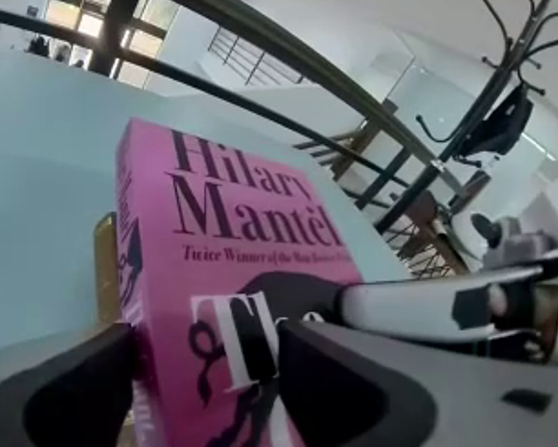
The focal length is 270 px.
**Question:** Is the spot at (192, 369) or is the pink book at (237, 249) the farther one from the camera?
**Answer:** Looks like the pink book at (237, 249).

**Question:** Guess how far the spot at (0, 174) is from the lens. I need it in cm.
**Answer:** Depth: 16.6 centimetres.

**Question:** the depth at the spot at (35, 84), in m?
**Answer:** About 0.273 metres.

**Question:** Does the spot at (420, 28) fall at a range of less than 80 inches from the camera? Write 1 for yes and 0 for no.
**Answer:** 0

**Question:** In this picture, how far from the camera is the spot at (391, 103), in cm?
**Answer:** 312.3 centimetres or so.

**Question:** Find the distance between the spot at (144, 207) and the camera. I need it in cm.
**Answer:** It's about 11.6 centimetres away.

